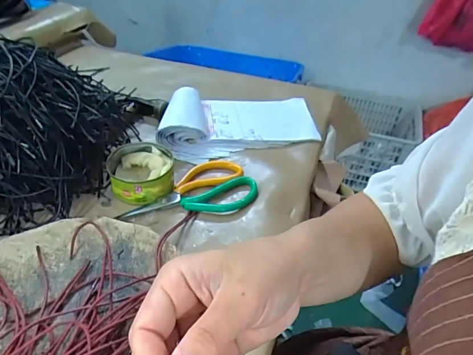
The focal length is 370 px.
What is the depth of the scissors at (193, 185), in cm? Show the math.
Edges: (115, 218), (257, 186)
True span parallel to the image plane ≈ 19.0 cm
Span in pixels = √((257 - 115)² + (218 - 186)²) = 146 px
Depth = focal length · true span / span in pixels = 370 · 19.0 / 146 = 48.2 cm
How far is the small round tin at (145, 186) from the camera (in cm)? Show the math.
Edges: (106, 168), (174, 168)
True span parallel to the image plane ≈ 8.8 cm
Span in pixels = 174 - 106 = 68 px
Depth = focal length · true span / span in pixels = 370 · 8.8 / 68 = 47.9 cm
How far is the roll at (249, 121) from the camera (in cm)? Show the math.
Edges: (159, 123), (321, 139)
True span parallel to the image plane ≈ 25.9 cm
Span in pixels = √((321 - 159)² + (139 - 123)²) = 163 px
Depth = focal length · true span / span in pixels = 370 · 25.9 / 163 = 58.8 cm
